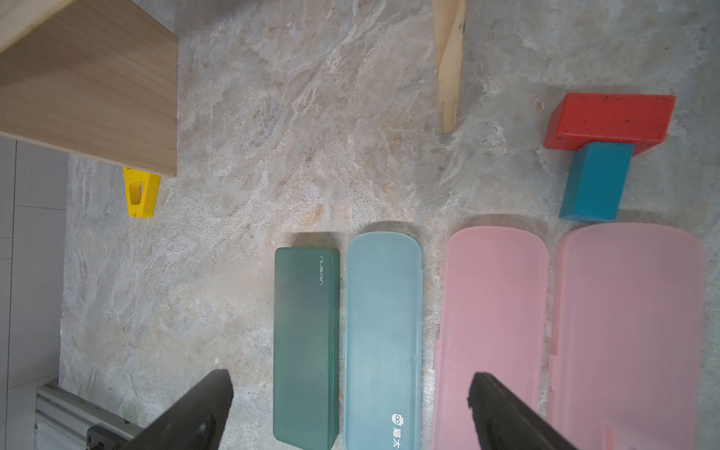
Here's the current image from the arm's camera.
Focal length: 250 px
Should a hand pushing the red block at pixel (x=591, y=117) toward the gripper rest on its left side, camera's view?
Answer: no
Taking min over x of the image's centre point and the red block at pixel (x=591, y=117), which would be picked, the centre or the object?
Answer: the centre
Which side of the gripper, from the camera's view, would a correct description put the blue block at pixel (x=601, y=161) on, left or right?
Answer: right
With the least rotation, the arm should get the blue block at pixel (x=601, y=161) off the edge of the image. Should the camera yaw left or right?
Answer: left
Which way, left or right, is the correct direction to pan the camera to centre the pink case at pixel (x=496, y=260)?
Answer: right
To push the pink case at pixel (x=496, y=260) out of the shot without it ever being centred, should the camera turn left or right?
Answer: left
